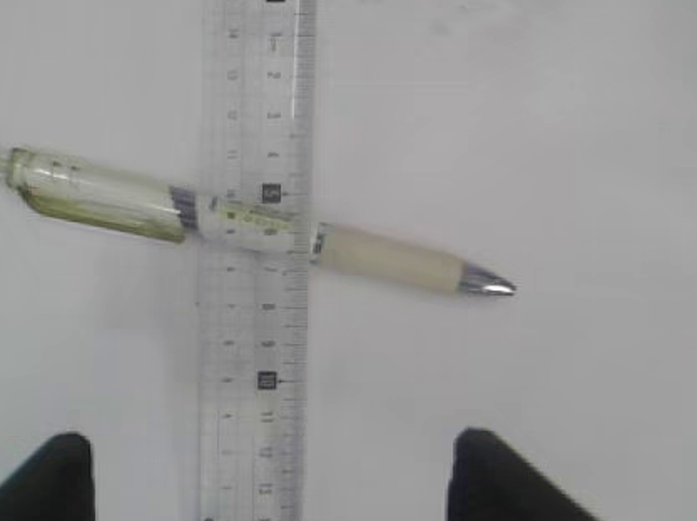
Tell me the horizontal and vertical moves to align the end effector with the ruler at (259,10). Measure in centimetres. Left 0.2cm, then up 6.0cm
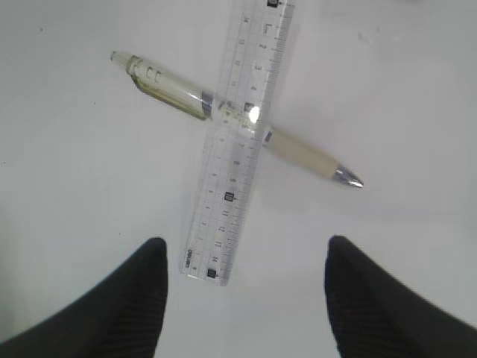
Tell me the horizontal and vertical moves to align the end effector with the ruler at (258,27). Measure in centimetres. Right 0.6cm, then up 7.1cm
